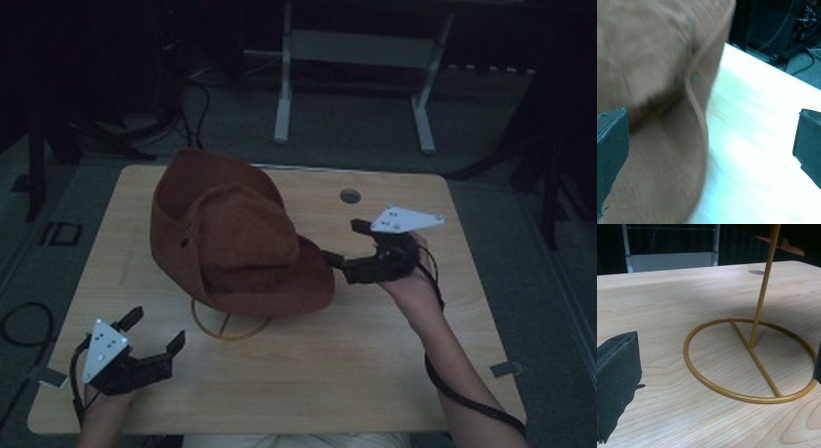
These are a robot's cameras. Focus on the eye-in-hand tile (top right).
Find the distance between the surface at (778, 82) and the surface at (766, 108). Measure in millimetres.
91 mm.

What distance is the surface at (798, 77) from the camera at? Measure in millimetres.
1563 mm.

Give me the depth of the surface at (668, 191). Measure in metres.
0.261 m.

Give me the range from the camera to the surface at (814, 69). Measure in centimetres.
165.1 cm.

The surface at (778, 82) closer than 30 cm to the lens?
No.

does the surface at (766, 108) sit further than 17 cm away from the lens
Yes.

